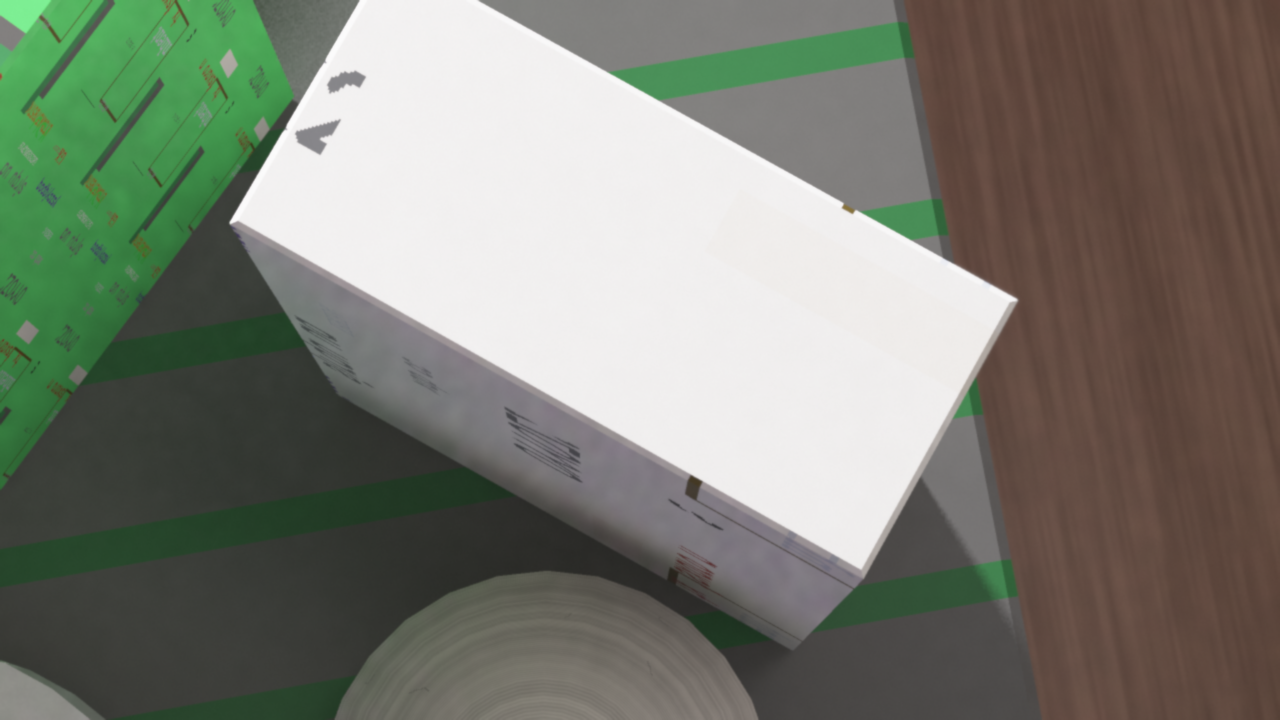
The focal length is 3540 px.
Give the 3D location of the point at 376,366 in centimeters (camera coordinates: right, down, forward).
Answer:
(-3.8, 0.1, 50.7)

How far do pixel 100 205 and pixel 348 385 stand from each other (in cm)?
5.6

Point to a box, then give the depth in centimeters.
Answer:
[612, 308], 42.9 centimeters

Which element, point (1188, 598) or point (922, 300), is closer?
point (922, 300)

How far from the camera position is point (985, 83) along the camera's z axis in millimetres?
1423

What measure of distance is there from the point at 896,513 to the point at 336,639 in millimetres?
189

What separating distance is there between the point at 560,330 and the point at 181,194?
16.3 cm

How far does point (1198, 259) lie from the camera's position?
1.41m

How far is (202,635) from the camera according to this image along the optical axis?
23.37 inches

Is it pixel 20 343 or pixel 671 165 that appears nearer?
pixel 671 165

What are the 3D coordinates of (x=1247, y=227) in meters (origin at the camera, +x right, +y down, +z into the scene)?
(0.243, -0.053, 1.416)

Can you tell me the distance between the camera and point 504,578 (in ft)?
1.81

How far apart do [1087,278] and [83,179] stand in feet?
3.07

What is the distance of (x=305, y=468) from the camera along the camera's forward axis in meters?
0.60

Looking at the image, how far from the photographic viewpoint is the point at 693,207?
430 mm

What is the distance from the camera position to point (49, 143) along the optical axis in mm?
484

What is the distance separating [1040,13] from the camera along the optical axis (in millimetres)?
1427

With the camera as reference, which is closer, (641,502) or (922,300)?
(922,300)
